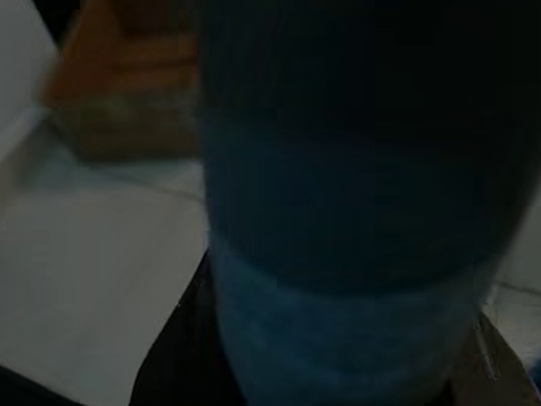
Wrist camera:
Of the two, point column 437, row 151 and point column 532, row 296, the one nearest the camera is point column 437, row 151.
From the viewpoint of this photo, point column 385, row 309 is 5.3 centimetres away.
The depth of point column 434, row 48 is 4.1 centimetres.
The actual distance between point column 478, row 351 and point column 434, row 48 is close to 4.5 centimetres.
Point column 478, row 351 is at a depth of 7.3 centimetres.
Point column 478, row 156 lies at roughly 4.5 centimetres from the camera.
